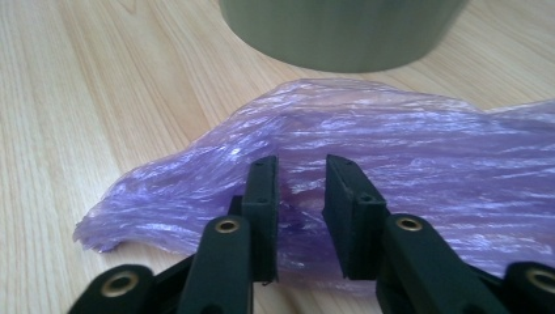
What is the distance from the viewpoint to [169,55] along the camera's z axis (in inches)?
6.67

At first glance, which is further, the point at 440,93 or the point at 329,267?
the point at 440,93

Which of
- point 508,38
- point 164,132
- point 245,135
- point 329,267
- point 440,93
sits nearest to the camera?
point 329,267

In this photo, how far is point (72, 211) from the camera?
0.381 feet

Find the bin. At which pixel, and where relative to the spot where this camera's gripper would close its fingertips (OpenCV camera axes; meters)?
(340, 33), offset (0.024, -0.069, 0.032)

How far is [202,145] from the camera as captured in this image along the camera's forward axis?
0.12m

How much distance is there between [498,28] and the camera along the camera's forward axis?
19.4 centimetres

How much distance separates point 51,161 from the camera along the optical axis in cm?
12.9

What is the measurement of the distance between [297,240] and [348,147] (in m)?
0.05

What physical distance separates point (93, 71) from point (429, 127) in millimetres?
179

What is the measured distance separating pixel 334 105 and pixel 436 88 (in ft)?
0.23

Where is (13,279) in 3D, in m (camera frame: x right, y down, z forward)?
(-0.095, 0.044, 0.102)

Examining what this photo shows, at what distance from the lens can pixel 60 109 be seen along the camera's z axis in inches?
5.73

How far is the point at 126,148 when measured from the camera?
13.3 cm

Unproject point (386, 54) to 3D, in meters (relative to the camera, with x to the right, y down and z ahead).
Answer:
(0.061, -0.057, 0.157)

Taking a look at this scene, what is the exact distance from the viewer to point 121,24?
0.18 meters

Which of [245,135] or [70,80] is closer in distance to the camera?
[245,135]

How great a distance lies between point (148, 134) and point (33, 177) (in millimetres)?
51

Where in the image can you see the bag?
(405,151)
